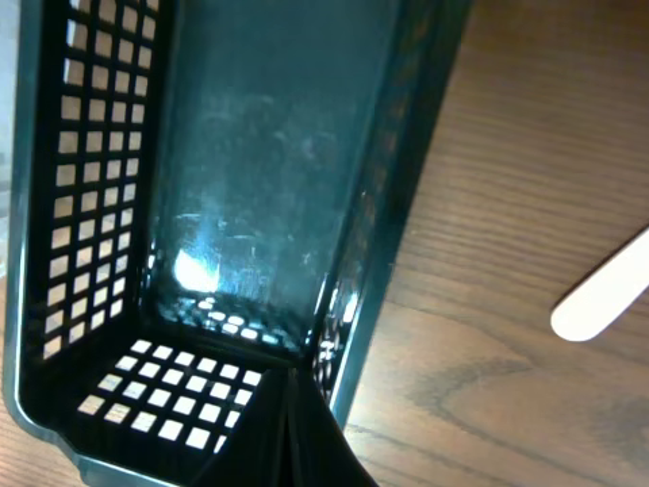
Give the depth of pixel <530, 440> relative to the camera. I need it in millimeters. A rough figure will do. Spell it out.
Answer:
Two hundred forty-four millimetres
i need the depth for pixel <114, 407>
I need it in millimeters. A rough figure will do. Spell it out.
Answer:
One hundred eighty-one millimetres
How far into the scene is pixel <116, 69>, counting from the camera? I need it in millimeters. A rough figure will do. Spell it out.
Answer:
One hundred sixty-eight millimetres
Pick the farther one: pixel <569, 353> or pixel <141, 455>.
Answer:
Pixel <569, 353>
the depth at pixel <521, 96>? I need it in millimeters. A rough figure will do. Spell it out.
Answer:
Two hundred three millimetres
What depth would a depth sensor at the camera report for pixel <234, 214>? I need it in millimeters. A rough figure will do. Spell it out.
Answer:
Two hundred twenty-two millimetres
